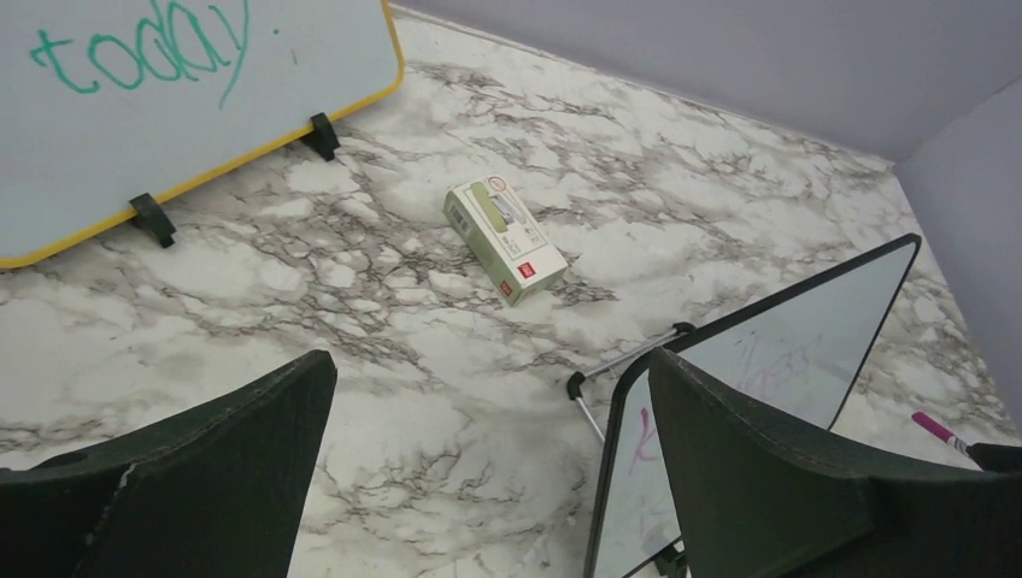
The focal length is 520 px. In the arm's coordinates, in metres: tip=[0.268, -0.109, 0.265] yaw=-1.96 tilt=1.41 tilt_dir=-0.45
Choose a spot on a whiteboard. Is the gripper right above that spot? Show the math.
Whiteboard: pixel (158, 89)
Spot straight below the gripper: (374, 498)
Gap right in the picture ≈ -0.184 m
Gap up in the picture ≈ 0.238 m
Picture right, in the arm's axes = (cos(yaw), sin(yaw)) = (cos(-1.96), sin(-1.96)) = (-0.379, -0.925)
Picture up, in the arm's axes = (-sin(yaw), cos(yaw)) = (0.925, -0.379)
Move = gap right × picture right + gap up × picture up = -0.184 × (-0.379, -0.925) + 0.238 × (0.925, -0.379) = (0.290, 0.080) m
New position = tip + move = (0.268, -0.109) + (0.290, 0.080) = (0.558, -0.029) m
Length of the move = √(0.290² + 0.080²) = 0.301 m
Lined up (within 0.02 m)? 0.301 ≥ 0.02, so no
